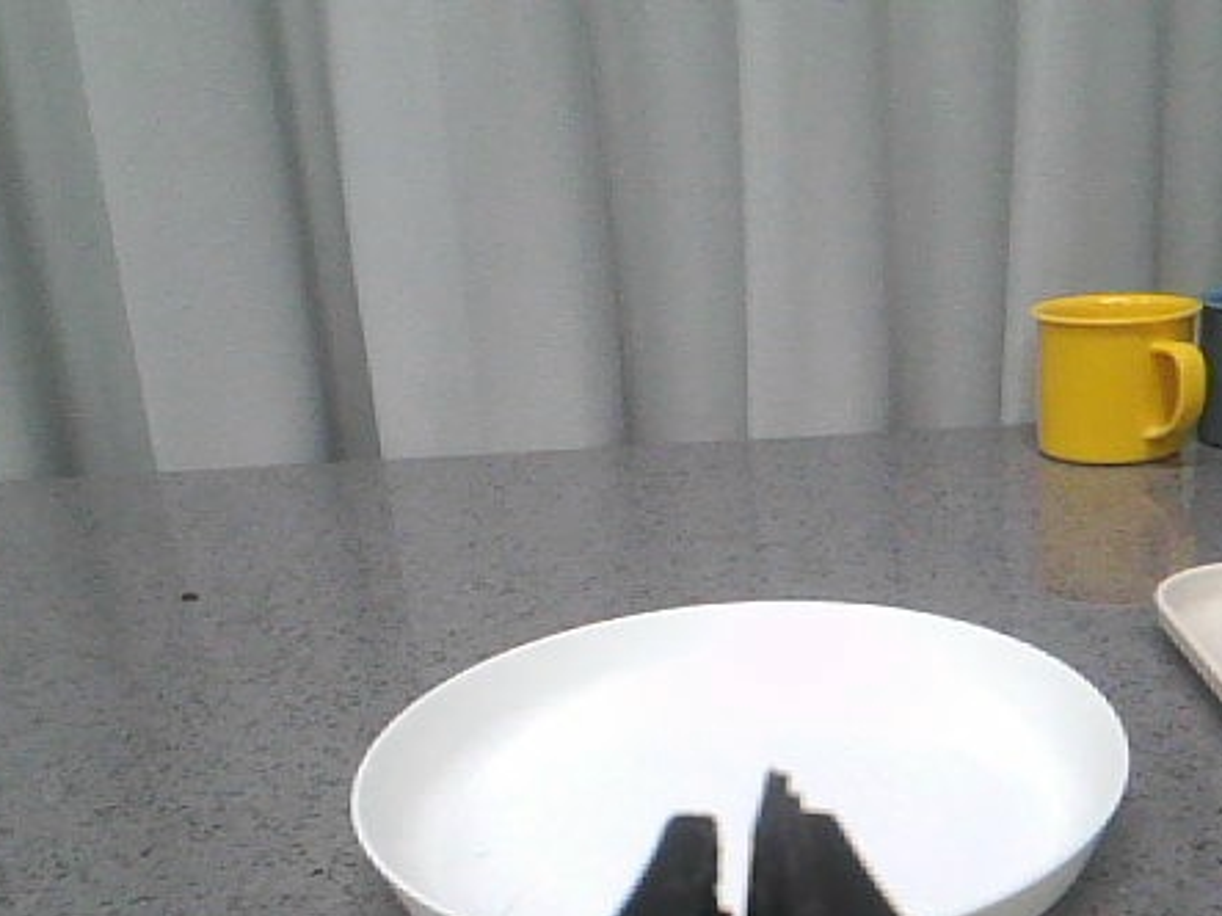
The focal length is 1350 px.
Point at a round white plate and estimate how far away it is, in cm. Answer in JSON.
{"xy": [743, 760], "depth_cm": 36.6}
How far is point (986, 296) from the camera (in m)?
0.70
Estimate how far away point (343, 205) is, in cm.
67.9
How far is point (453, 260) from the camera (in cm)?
68.3
